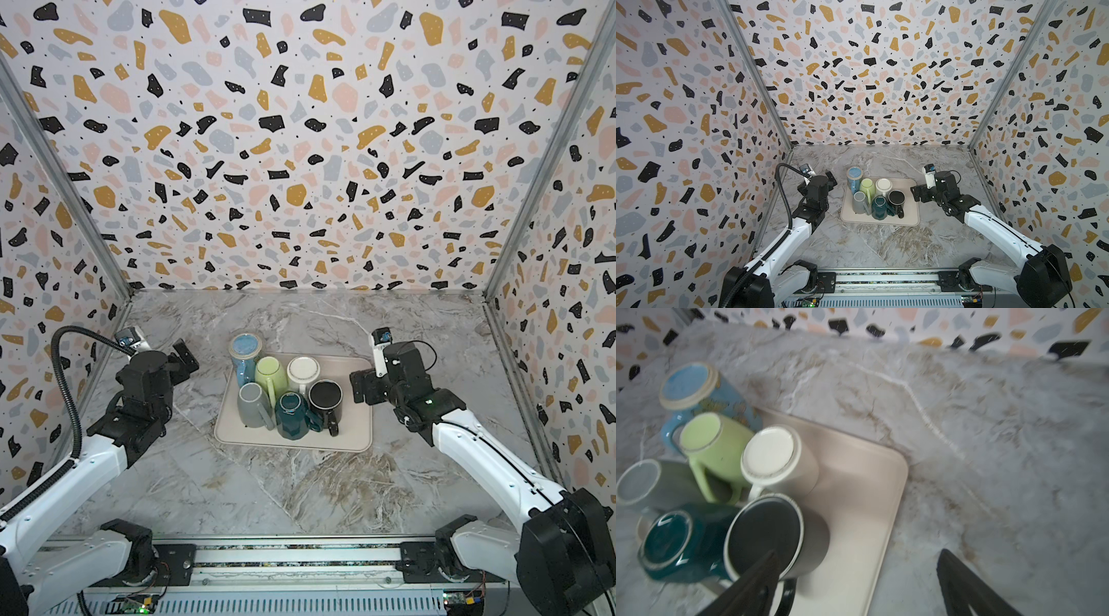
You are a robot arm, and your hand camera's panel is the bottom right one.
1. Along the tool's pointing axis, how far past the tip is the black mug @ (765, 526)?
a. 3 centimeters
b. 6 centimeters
b.
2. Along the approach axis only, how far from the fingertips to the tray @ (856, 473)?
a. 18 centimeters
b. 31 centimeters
a.
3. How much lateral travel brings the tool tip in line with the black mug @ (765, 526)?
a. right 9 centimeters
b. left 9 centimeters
b.
